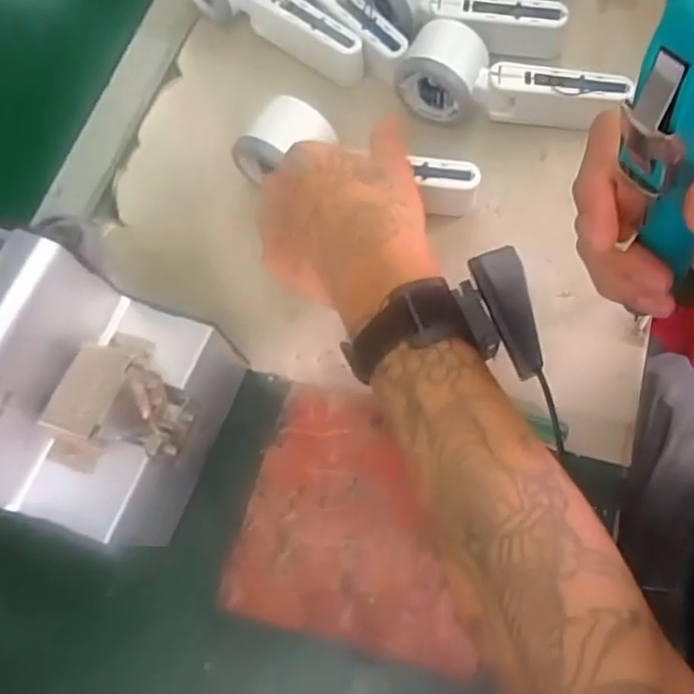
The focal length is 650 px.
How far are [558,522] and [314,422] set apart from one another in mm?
164

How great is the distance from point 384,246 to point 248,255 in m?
0.156

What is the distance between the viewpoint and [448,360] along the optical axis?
0.305 metres

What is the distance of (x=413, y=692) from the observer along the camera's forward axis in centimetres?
36.8

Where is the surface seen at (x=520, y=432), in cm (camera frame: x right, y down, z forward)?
(8.3, 4.0, 29.3)

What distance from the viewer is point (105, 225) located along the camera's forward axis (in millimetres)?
491

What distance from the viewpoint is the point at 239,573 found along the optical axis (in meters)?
0.366

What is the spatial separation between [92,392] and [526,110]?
1.105 feet

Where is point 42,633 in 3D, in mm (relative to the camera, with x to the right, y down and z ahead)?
(-164, 160, 401)

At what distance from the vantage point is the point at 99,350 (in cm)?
35.2

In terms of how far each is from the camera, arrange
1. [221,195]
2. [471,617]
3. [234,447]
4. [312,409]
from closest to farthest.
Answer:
1. [471,617]
2. [312,409]
3. [234,447]
4. [221,195]

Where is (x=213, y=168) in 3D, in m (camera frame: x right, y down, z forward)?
(-0.092, -0.132, 0.493)

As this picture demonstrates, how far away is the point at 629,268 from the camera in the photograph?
9.60 inches

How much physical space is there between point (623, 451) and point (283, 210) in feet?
0.833

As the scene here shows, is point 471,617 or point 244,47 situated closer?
point 471,617

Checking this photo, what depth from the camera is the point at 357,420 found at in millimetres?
380

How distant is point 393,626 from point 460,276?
22.6cm

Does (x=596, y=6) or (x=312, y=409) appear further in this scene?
(x=596, y=6)

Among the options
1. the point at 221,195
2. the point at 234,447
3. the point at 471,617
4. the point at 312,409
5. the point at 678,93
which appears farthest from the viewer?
the point at 221,195

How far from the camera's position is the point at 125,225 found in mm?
490

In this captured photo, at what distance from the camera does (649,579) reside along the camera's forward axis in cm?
47.1

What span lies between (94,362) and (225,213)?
174 millimetres

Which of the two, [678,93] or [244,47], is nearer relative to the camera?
[678,93]
